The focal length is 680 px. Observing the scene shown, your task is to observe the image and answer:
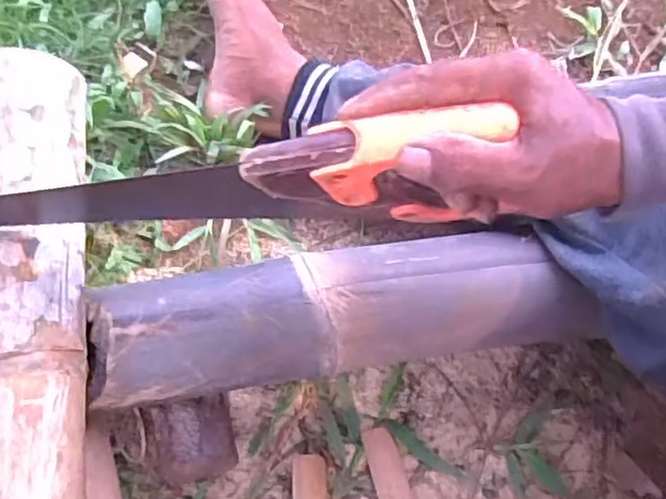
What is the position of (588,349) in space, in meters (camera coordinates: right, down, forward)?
(0.236, 0.094, 0.626)

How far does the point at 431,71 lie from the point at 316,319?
225 mm

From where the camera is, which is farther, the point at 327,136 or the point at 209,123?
the point at 209,123

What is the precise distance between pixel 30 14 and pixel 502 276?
1.745ft

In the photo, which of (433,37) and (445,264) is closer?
(445,264)

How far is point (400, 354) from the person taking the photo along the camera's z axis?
52.9 centimetres

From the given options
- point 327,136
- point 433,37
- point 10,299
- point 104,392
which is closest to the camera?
point 327,136

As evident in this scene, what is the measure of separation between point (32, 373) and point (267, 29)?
16.41 inches

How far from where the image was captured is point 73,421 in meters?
0.434

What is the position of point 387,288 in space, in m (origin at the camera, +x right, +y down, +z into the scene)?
(0.041, 0.031, 0.520)

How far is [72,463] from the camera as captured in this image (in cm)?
42.8

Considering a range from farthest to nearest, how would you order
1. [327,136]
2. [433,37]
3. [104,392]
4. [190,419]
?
[433,37], [190,419], [104,392], [327,136]

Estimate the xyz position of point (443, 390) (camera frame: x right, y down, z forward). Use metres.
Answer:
(0.102, 0.131, 0.619)

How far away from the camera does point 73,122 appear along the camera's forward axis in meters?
0.502

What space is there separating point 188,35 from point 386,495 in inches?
21.09

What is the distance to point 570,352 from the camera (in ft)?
2.059

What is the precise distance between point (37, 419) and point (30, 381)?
0.024 m

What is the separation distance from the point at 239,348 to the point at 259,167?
0.183m

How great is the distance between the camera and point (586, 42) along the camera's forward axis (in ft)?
2.506

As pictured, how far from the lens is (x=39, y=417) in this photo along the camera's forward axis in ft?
1.377

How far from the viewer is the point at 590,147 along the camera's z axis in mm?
331

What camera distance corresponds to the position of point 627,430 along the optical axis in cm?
61.6
